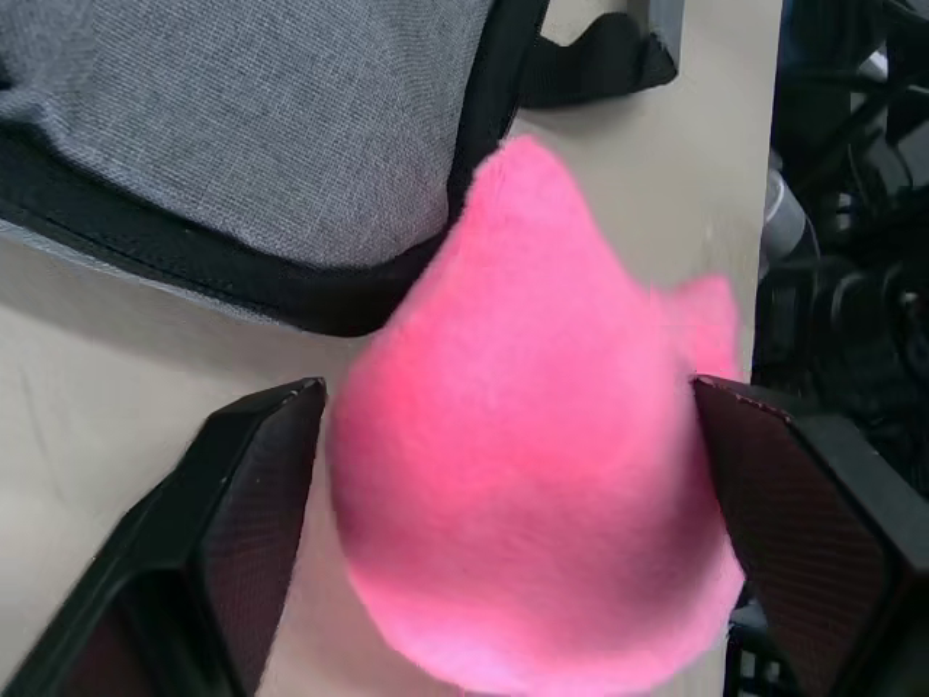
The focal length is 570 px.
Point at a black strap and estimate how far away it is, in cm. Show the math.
Pixel: (614, 61)
Edge pixels: (584, 33), (602, 98)
Size in pixels = sqrt((602 - 584)^2 + (98 - 33)^2) = 67 px
Real size ≈ 2.4 cm
Distance from the camera = focal length * real size / size in pixels = 570 * 2.4 / 67 = 20.4 cm
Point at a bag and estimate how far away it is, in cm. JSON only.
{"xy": [259, 159], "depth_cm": 9.6}
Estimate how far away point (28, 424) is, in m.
0.108
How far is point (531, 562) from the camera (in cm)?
8.3
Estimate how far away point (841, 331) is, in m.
0.344
